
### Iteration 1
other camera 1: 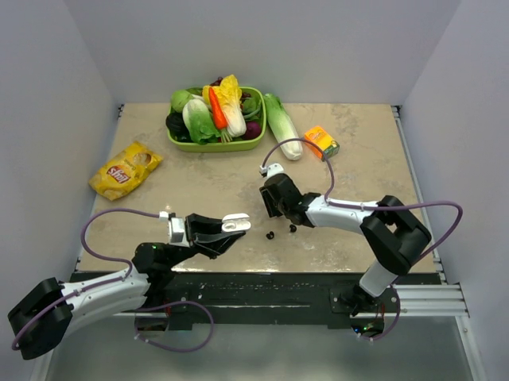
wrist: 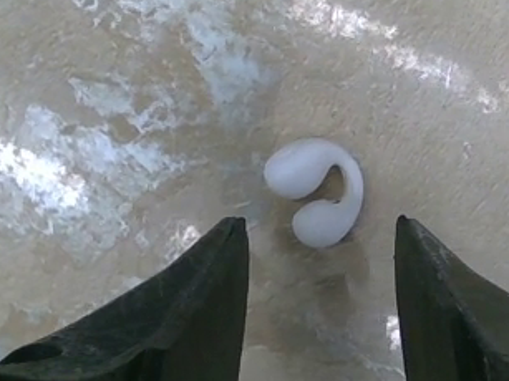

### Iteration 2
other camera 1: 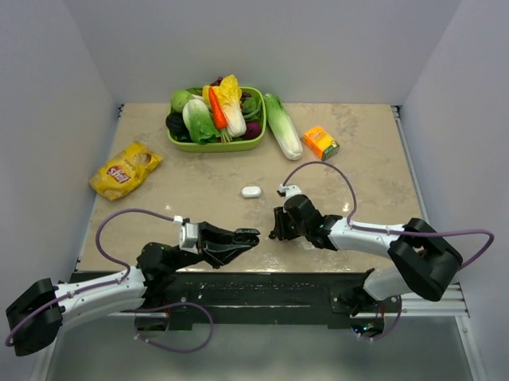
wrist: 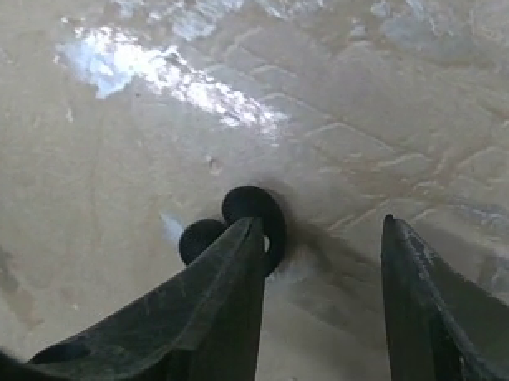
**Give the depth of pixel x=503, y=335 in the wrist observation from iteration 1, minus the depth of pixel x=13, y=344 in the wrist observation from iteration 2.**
-12.7 centimetres

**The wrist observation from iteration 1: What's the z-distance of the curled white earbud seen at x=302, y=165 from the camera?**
around 17.2 centimetres

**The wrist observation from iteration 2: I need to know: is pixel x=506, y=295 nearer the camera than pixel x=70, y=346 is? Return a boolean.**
false

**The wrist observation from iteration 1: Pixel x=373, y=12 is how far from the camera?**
around 16.4 centimetres

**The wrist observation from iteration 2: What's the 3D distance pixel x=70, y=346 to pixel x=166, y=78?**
around 9.9 centimetres

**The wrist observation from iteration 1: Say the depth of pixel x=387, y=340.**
around 17.9 centimetres

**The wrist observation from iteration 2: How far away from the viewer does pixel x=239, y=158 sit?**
around 16.5 centimetres

